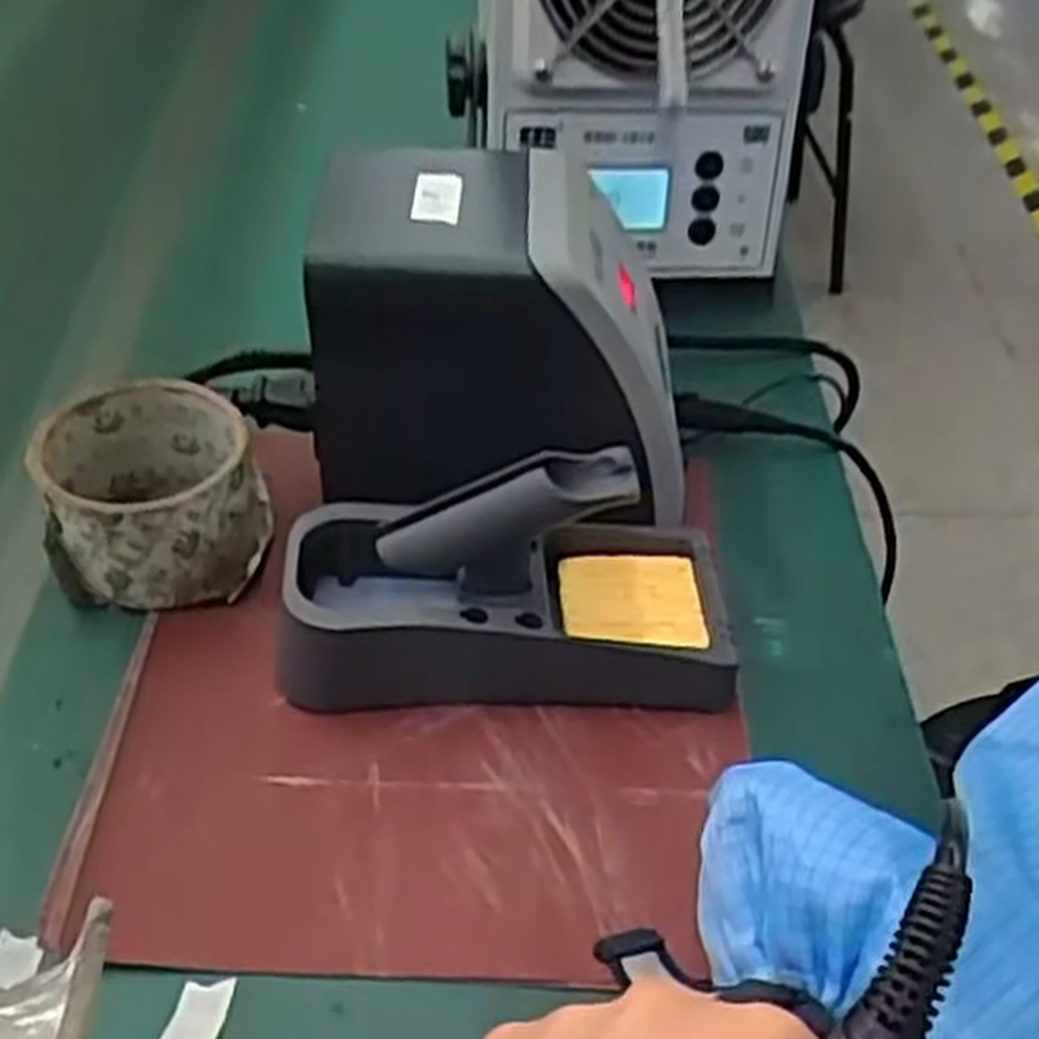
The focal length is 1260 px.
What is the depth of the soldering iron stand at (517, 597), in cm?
46.9
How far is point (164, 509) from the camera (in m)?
0.481
